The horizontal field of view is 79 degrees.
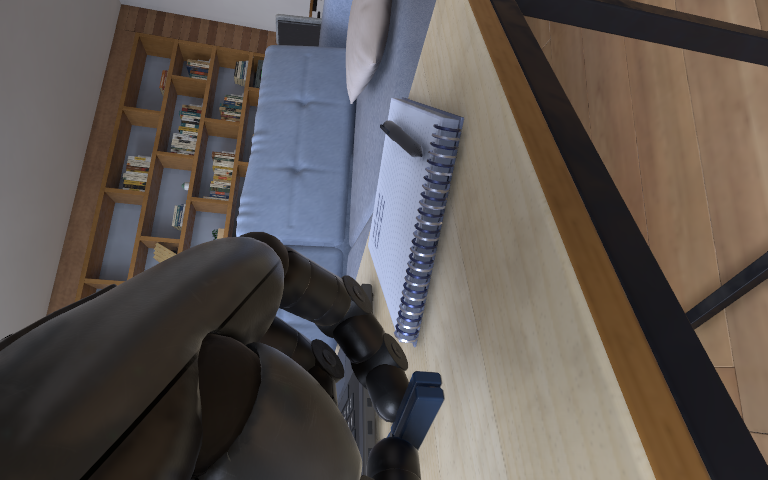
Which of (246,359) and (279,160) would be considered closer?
(246,359)

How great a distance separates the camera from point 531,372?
180mm

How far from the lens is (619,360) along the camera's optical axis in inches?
5.56

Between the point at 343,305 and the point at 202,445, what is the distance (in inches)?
3.44

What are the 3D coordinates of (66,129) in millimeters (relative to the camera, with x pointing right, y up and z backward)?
(-2828, 984, -4130)

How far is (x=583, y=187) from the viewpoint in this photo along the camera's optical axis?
0.199m

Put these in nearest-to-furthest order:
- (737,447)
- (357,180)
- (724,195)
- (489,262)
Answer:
1. (737,447)
2. (489,262)
3. (724,195)
4. (357,180)

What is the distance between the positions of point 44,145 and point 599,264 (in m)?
4.692

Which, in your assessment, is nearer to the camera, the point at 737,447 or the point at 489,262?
the point at 737,447

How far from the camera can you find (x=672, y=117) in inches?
35.32

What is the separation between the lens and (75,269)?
13.930 ft

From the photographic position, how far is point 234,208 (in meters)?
4.917

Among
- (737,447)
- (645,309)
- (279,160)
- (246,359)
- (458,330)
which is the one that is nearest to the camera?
(246,359)

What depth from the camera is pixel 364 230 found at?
1555 millimetres

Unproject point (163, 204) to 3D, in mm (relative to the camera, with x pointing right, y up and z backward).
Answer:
(-2320, 373, -4878)

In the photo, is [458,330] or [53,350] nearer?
[53,350]

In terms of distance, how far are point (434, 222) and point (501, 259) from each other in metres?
0.096

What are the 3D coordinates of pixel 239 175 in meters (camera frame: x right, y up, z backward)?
(-1.577, 0.704, -5.060)

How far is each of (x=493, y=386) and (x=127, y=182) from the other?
511.9cm

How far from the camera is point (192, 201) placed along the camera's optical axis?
15.263 ft

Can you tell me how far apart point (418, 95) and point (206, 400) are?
36.8 cm

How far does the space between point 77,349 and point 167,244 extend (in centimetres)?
495.2

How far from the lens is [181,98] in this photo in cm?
522.8
